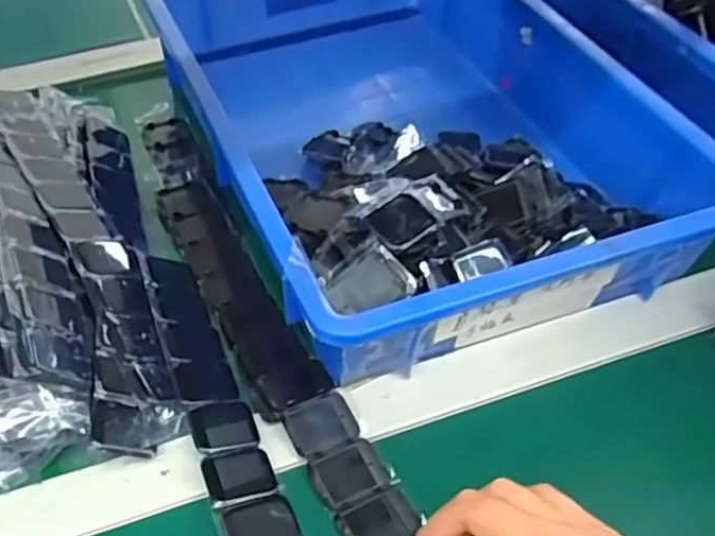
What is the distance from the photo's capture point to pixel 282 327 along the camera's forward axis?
439mm

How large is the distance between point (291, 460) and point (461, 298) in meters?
0.130

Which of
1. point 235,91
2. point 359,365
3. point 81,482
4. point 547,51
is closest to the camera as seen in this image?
point 81,482

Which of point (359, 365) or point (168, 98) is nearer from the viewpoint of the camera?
point (359, 365)

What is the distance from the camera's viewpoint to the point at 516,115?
0.621m

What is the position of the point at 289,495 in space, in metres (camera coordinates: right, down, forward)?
(-0.038, 0.126, 0.353)

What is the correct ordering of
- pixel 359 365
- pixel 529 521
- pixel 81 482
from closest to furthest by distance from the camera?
pixel 529 521 → pixel 81 482 → pixel 359 365

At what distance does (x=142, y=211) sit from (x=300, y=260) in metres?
0.184

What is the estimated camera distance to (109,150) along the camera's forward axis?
548 mm

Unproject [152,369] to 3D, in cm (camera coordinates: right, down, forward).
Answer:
(-12.3, 6.1, 38.1)

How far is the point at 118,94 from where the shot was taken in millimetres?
623

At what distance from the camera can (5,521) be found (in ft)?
1.067

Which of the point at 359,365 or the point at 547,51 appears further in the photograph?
the point at 547,51

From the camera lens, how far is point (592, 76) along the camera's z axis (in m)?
0.553

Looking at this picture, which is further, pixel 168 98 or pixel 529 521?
pixel 168 98

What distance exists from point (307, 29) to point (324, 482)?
0.503 meters

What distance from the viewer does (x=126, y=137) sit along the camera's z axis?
575 mm

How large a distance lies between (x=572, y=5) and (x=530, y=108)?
0.108 m

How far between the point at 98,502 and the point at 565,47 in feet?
1.546

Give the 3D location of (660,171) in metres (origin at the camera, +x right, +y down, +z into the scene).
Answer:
(0.203, -0.060, 0.516)

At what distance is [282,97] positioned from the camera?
67.3cm

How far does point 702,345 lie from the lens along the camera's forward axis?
0.451m

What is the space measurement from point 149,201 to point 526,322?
0.290 m
